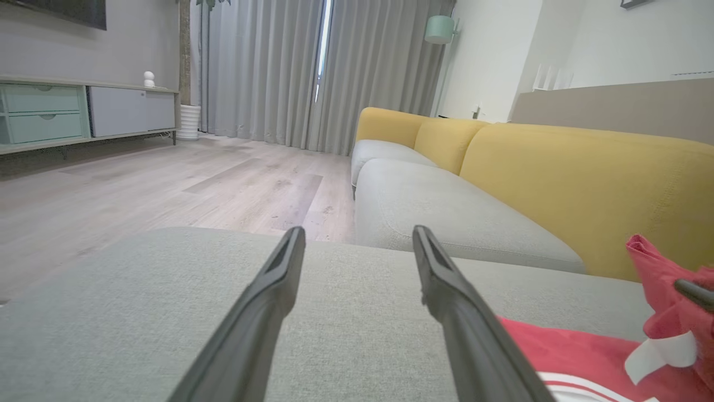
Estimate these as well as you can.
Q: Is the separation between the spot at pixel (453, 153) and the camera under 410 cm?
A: yep
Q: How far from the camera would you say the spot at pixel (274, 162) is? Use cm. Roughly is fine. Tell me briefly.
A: 260 cm.
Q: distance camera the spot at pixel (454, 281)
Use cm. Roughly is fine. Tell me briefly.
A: About 8 cm.
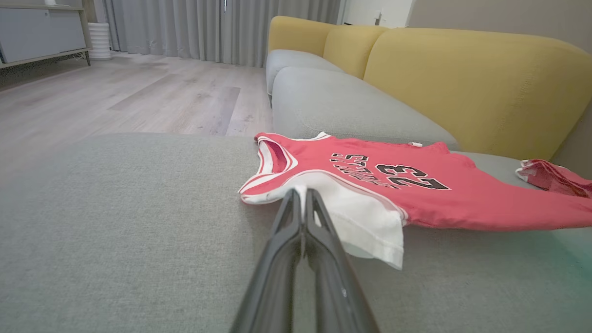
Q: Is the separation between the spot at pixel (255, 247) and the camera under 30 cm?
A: yep
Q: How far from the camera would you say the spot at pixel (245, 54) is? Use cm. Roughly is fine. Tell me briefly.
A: 340 cm.
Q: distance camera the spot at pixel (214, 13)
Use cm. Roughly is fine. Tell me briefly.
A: About 312 cm.
